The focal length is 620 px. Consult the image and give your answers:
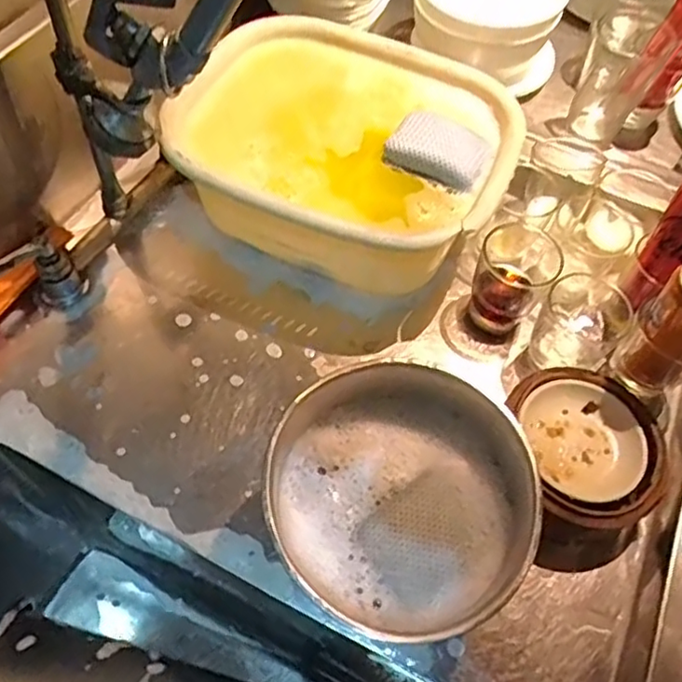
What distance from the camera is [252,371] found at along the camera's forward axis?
2.028ft

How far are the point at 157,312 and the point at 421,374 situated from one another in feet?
0.988

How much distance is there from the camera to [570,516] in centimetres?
50.6

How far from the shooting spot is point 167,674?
1.839ft

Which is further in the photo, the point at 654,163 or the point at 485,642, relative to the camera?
the point at 654,163

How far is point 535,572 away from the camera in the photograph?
1.748 feet

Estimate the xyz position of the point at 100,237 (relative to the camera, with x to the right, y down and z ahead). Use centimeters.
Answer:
(-25.7, -11.1, 66.6)

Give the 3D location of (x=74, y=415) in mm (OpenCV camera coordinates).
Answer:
(-249, 69, 582)

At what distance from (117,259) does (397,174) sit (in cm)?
31.9

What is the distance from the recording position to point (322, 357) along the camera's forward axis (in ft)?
2.063

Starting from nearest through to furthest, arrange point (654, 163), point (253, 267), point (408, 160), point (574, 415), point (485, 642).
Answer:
point (485, 642), point (574, 415), point (408, 160), point (253, 267), point (654, 163)

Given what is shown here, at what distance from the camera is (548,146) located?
0.791m

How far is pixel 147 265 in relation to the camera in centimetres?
68.8

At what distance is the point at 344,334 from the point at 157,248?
0.784ft

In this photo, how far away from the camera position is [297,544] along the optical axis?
471 mm

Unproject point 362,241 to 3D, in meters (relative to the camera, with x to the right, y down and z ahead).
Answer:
(0.019, -0.088, 0.551)

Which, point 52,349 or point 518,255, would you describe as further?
point 518,255

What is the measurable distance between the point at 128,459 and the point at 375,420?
22.7cm

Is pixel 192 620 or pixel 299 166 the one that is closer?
pixel 299 166

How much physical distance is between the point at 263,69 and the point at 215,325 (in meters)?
0.280

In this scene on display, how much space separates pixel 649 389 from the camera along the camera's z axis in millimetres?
613

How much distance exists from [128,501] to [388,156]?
1.358 ft

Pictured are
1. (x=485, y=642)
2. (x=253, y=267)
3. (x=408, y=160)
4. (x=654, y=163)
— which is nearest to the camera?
(x=485, y=642)
